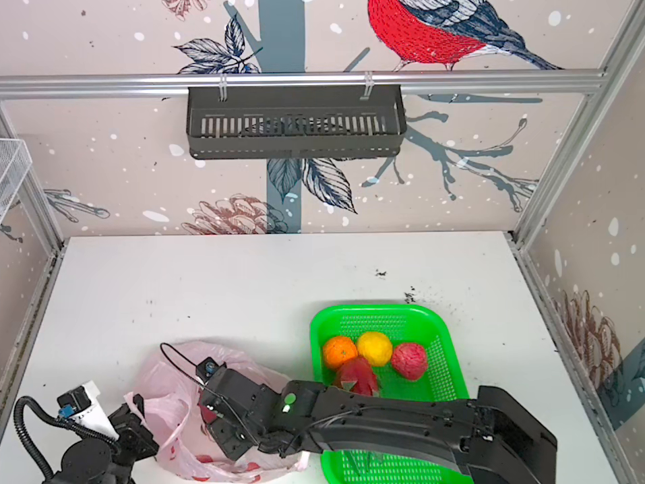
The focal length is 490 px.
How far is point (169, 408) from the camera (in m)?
0.794
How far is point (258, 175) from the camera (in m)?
1.171
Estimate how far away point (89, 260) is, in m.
1.250
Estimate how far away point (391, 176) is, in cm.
118.0
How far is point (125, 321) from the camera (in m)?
1.098
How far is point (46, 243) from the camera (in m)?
1.262
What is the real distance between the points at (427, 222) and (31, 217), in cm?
99.9
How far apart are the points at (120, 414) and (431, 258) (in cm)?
85.9
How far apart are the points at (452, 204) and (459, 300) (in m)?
0.266
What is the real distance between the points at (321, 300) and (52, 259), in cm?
71.3
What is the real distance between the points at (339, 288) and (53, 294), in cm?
67.1
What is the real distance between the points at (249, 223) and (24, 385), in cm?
63.9
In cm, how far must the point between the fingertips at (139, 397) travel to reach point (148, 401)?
1.7
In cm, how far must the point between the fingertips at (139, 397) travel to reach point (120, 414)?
7.7
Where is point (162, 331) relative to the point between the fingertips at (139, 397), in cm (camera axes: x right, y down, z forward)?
-1.7, -7.9, 26.5
